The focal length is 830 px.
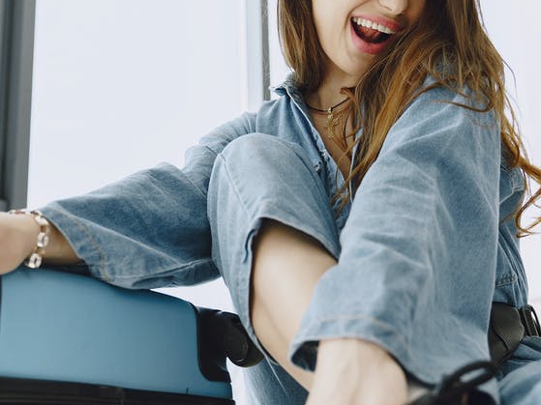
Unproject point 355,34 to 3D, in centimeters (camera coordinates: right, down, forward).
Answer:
(10, -20, 102)

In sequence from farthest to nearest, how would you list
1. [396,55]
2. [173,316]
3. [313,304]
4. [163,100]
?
[163,100], [396,55], [173,316], [313,304]

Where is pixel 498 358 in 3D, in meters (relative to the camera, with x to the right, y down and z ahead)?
(0.20, 0.13, 0.73)

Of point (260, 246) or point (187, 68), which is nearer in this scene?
point (260, 246)

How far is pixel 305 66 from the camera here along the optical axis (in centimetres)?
108

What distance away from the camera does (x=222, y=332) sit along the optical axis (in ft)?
2.58

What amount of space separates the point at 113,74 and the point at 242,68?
0.44 meters

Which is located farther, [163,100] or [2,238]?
[163,100]

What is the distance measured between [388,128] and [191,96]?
5.42ft

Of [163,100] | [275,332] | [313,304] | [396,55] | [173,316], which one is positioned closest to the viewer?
[313,304]

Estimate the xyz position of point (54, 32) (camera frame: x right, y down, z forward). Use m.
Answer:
(-0.55, -0.43, 2.08)

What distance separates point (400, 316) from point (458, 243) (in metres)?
0.15

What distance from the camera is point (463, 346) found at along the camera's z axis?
56 cm

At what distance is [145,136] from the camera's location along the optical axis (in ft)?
7.30

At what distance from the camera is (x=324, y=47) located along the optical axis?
107 cm

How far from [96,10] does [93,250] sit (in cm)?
162

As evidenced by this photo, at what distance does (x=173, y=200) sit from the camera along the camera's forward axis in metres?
0.83

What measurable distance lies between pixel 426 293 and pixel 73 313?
301 mm

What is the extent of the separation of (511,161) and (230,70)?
1743 millimetres

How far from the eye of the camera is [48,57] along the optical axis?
205cm

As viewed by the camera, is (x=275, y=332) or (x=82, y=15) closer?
(x=275, y=332)

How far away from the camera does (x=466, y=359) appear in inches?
21.4

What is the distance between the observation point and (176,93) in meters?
2.35
